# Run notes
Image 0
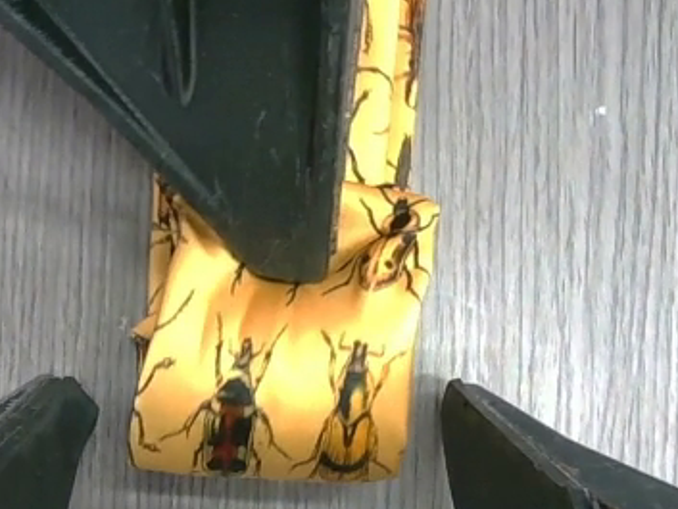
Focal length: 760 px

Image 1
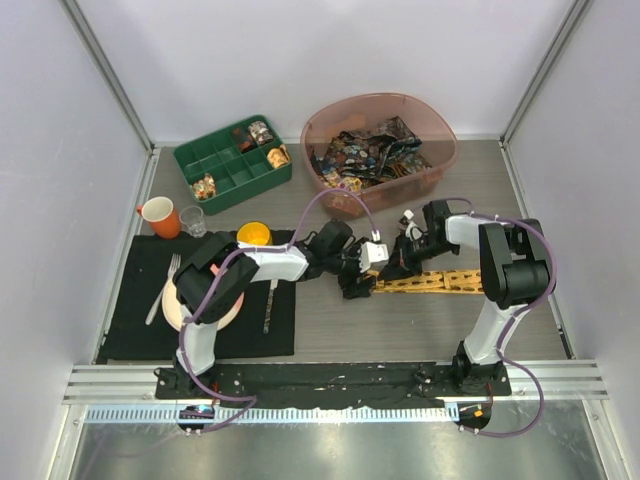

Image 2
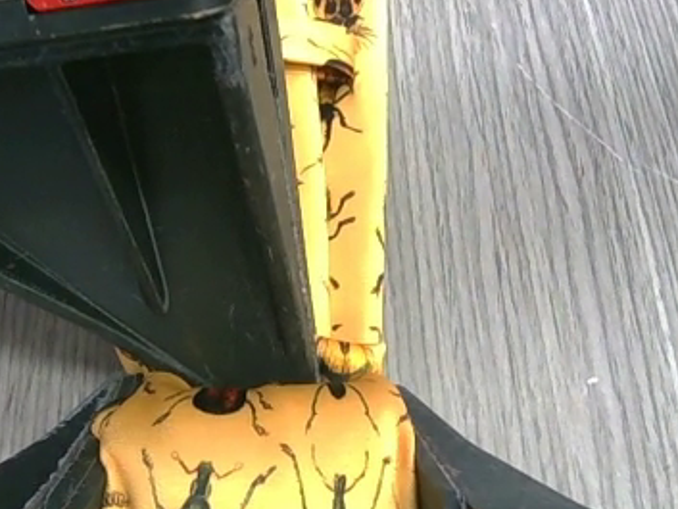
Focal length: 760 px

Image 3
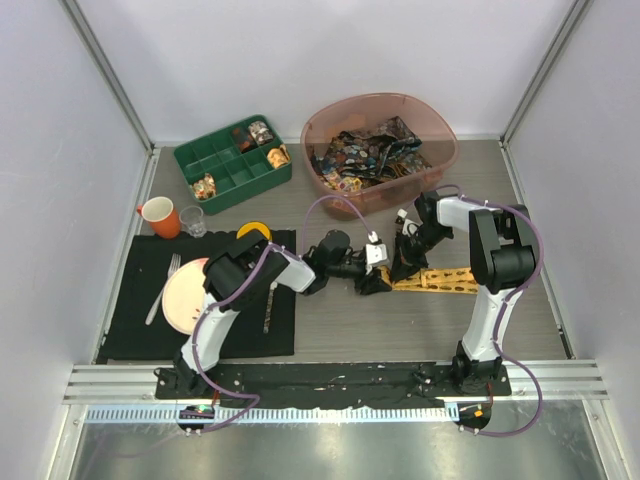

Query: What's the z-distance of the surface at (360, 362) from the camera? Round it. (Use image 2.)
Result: 13 cm
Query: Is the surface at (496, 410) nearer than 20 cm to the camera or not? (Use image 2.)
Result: yes
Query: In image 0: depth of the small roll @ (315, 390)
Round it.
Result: 13 cm
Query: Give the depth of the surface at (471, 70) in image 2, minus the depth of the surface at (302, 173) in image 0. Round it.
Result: 10 cm
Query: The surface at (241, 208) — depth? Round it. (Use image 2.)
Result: 10 cm
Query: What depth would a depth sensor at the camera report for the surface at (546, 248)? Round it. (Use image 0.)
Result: 16 cm
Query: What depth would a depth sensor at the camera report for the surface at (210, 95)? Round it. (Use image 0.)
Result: 10 cm
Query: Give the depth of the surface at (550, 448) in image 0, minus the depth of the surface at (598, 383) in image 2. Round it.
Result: -6 cm
